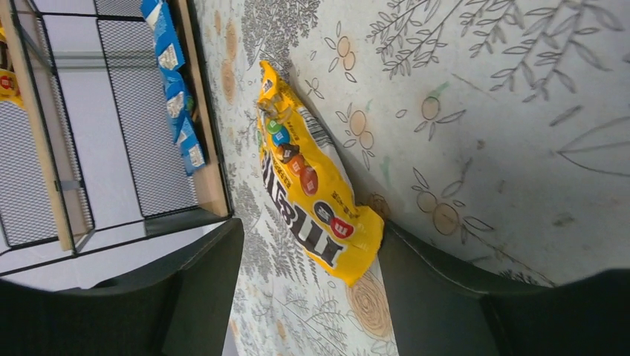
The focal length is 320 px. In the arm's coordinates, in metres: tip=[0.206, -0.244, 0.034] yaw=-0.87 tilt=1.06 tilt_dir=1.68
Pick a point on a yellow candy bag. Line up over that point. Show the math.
Yellow candy bag: pixel (335, 228)
Going straight down, the gripper lands at: (311, 221)
Error right in the image ≈ 0.011 m
Error up in the image ≈ 0.000 m
Image right, in the arm's axes = (cos(yaw), sin(yaw)) = (cos(-0.87), sin(-0.87)) = (0.645, -0.764)
Image up, in the arm's axes = (-sin(yaw), cos(yaw)) = (0.764, 0.645)
Move = error right × image right + error up × image up = 0.011 × (0.645, -0.764) + 0.000 × (0.764, 0.645) = (0.007, -0.008) m
New position = tip + move = (0.206, -0.244) + (0.007, -0.008) = (0.213, -0.252) m
Length of the move = √(0.007² + (-0.008)²) = 0.011 m
Lined up to begin with (within 0.02 m)? 0.011 < 0.02, so yes
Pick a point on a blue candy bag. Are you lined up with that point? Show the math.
Blue candy bag: pixel (169, 52)
Going straight down, the gripper lands at: (311, 221)
Error right in the image ≈ -0.290 m
Error up in the image ≈ 0.078 m
Image right, in the arm's axes = (cos(yaw), sin(yaw)) = (cos(-0.87), sin(-0.87)) = (0.645, -0.764)
Image up, in the arm's axes = (-sin(yaw), cos(yaw)) = (0.764, 0.645)
Move = error right × image right + error up × image up = -0.290 × (0.645, -0.764) + 0.078 × (0.764, 0.645) = (-0.127, 0.272) m
New position = tip + move = (0.206, -0.244) + (-0.127, 0.272) = (0.079, 0.028) m
Length of the move = √((-0.127)² + 0.272²) = 0.300 m
Lined up (within 0.02 m)? 0.300 ≥ 0.02, so no
